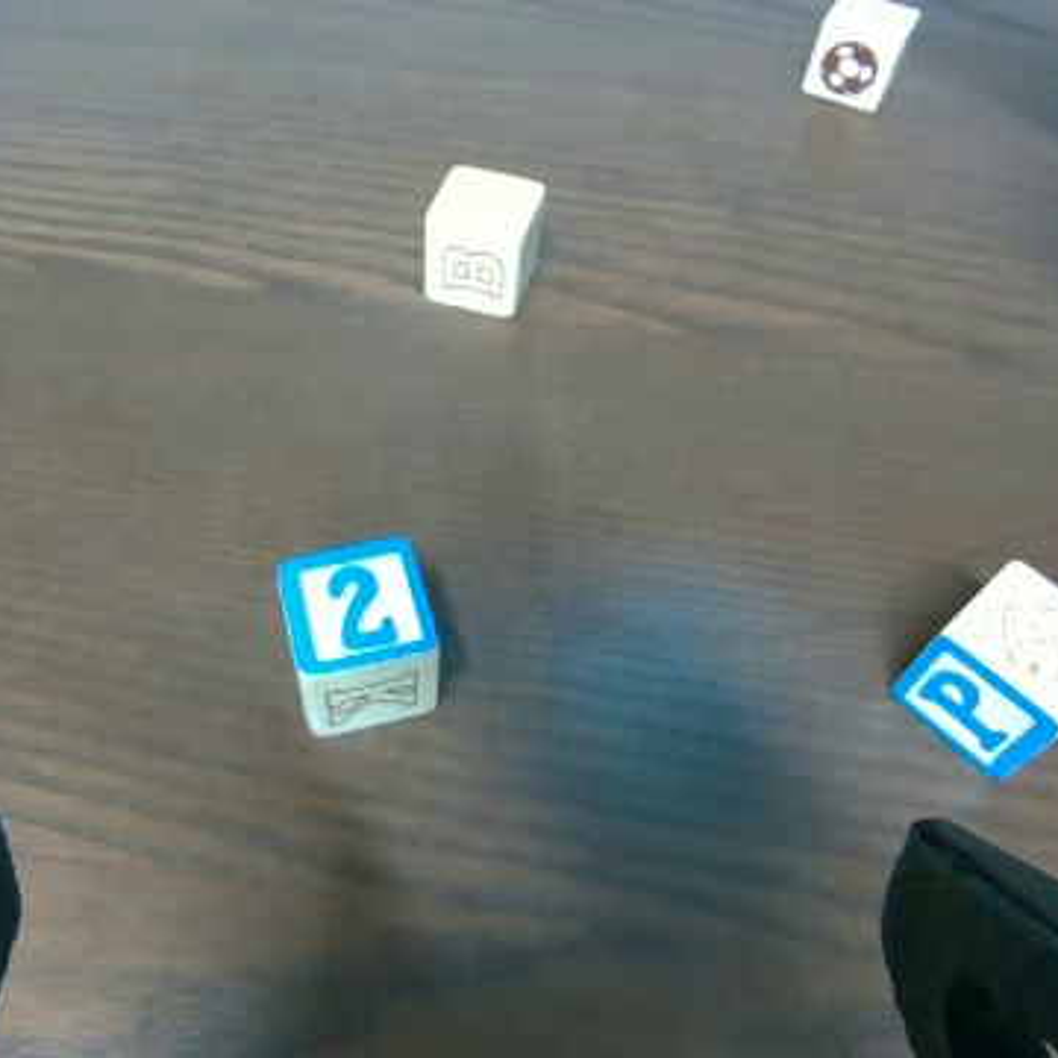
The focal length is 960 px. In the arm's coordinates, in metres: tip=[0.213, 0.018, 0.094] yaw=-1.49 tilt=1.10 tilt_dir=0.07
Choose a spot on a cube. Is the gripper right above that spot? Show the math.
Cube: pixel (1018, 662)
Spot straight below the gripper: (417, 1049)
Offset right in the image ≈ 0.125 m
Offset up in the image ≈ 0.069 m
Image right, in the arm's axes = (cos(yaw), sin(yaw)) = (cos(-1.49), sin(-1.49)) = (0.081, -0.997)
Image up, in the arm's axes = (-sin(yaw), cos(yaw)) = (0.997, 0.081)
Move = offset right × image right + offset up × image up = 0.125 × (0.081, -0.997) + 0.069 × (0.997, 0.081) = (0.079, -0.119) m
Goal = tip + move = (0.213, 0.018) + (0.079, -0.119) = (0.292, -0.101) m
Length of the move = √(0.079² + (-0.119)²) = 0.143 m
Lined up (within 0.02 m)? 0.143 ≥ 0.02, so no
